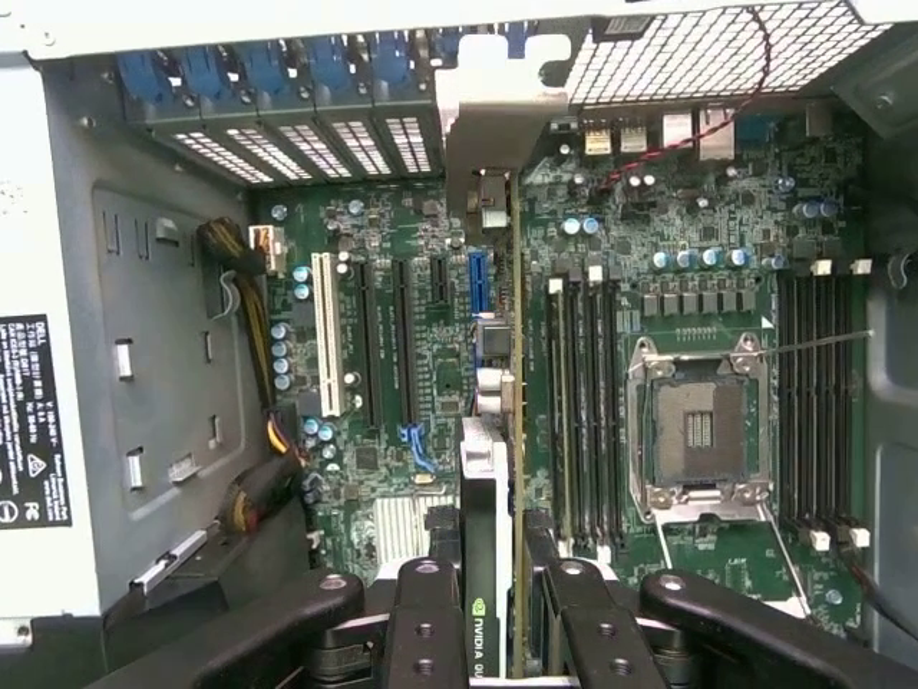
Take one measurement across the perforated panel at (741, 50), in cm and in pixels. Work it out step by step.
Actual size ≈ 10.9 cm
Opposite edges: (573, 65), (871, 40)
Size in the image = √((871 - 573)² + (65 - 40)²) = 299 px
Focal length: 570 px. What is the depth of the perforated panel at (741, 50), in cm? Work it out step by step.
Distance = focal length × actual size / size in the image = 570 × 10.9 / 299 = 20.8 cm
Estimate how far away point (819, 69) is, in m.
0.234
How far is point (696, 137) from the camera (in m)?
0.249
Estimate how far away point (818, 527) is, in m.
0.296
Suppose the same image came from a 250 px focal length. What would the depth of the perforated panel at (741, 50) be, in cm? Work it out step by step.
Distance = focal length × actual size / size in the image = 250 × 10.9 / 299 = 9.1 cm
